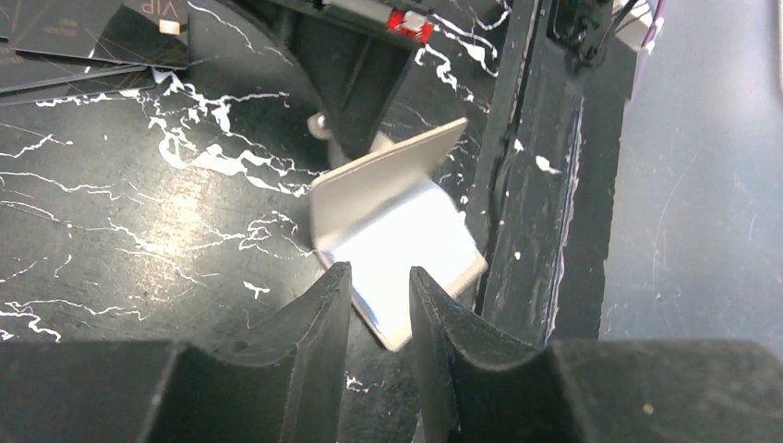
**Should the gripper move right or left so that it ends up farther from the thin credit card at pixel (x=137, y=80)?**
right

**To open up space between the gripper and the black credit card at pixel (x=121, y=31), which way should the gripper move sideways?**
right

